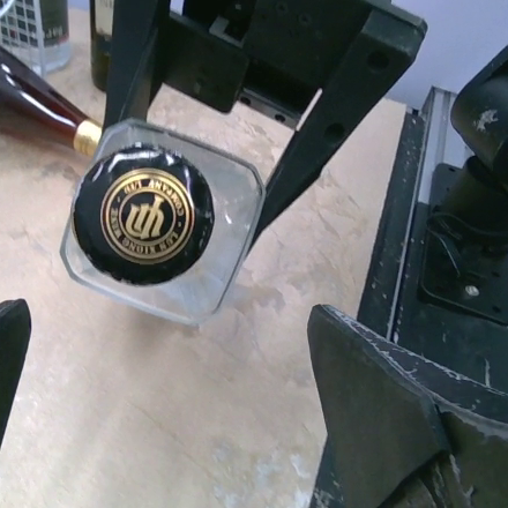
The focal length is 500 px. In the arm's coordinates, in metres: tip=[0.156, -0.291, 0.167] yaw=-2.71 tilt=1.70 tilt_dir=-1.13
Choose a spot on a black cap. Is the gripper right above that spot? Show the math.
Black cap: at (143, 202)
Where the gripper would land: below the picture
Gap right in the picture: about -0.008 m
Gap up in the picture: about -0.016 m (measured parallel to the ground, though from here the point appears above the landing spot)
Picture right, in the arm's axes = (cos(yaw), sin(yaw)) = (cos(-2.71), sin(-2.71)) = (-0.908, -0.418)
Picture up, in the arm's axes = (-sin(yaw), cos(yaw)) = (0.418, -0.908)
Move = gap right * picture right + gap up * picture up = -0.008 * (-0.908, -0.418) + (-0.016) * (0.418, -0.908) = (0.001, 0.018) m
New position = tip + move = (0.156, -0.291) + (0.001, 0.018) = (0.157, -0.273) m
Distance to move = sqrt(0.001^2 + 0.018^2) = 0.018 m
Lined up (within 0.02 m)? 0.018 < 0.02, so yes
